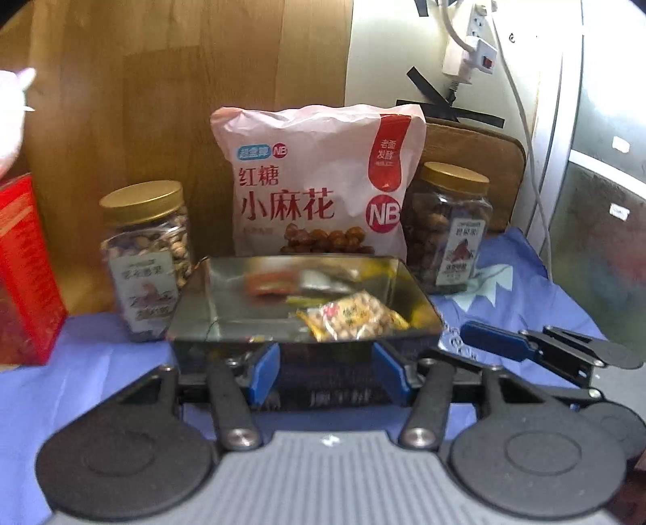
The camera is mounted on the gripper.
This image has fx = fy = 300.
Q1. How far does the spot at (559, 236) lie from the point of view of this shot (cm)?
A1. I'd estimate 45.8 cm.

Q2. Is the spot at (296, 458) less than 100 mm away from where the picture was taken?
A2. Yes

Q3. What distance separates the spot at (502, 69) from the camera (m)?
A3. Looks like 0.361 m.

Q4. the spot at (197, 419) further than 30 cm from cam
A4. No

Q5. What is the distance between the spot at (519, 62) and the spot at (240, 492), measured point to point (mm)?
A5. Best guess: 643 mm.

